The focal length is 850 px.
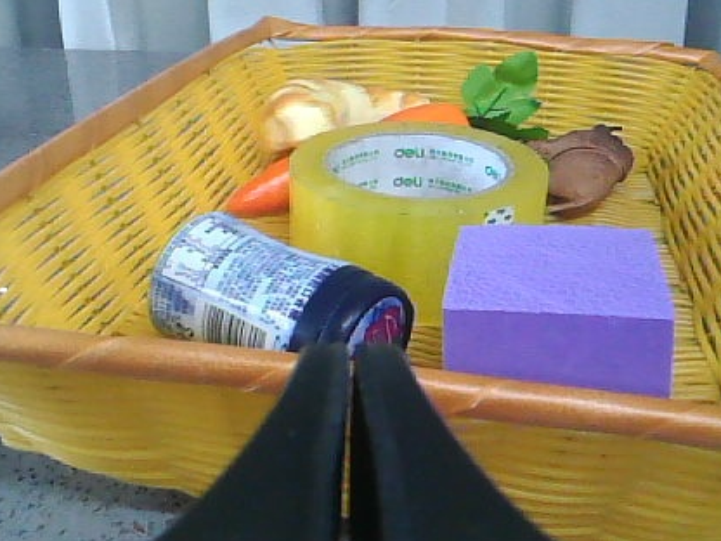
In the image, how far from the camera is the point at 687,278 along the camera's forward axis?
14.48 inches

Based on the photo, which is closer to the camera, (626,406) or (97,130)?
(626,406)

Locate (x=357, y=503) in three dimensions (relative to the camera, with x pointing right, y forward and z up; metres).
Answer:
(0.000, 0.092, -0.024)

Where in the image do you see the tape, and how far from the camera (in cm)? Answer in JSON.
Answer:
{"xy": [415, 210], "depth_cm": 31.5}

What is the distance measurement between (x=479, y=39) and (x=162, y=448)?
1.209 feet

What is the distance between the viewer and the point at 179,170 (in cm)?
39.1

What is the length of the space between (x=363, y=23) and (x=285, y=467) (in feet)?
2.23

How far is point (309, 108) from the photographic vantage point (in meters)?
0.42

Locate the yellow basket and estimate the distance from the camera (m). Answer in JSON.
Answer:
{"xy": [9, 229], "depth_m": 0.281}

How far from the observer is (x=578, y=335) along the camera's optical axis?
234 millimetres

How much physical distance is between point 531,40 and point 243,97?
0.598ft

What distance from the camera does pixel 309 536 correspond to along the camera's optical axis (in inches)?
2.82

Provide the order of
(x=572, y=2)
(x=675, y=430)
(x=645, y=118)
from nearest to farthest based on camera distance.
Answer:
1. (x=675, y=430)
2. (x=645, y=118)
3. (x=572, y=2)

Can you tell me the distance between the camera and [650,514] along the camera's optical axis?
0.714 feet

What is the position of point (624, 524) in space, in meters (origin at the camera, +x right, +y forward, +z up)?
(0.066, 0.223, -0.063)

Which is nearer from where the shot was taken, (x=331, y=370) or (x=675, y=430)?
(x=331, y=370)

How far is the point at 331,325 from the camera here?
10.50 inches

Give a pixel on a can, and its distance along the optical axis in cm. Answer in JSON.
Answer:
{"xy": [269, 295], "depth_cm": 27.5}

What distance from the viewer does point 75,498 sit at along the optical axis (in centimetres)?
27.0

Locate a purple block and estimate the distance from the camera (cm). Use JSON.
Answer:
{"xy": [562, 306], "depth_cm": 23.6}

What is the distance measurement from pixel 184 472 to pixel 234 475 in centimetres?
16.6
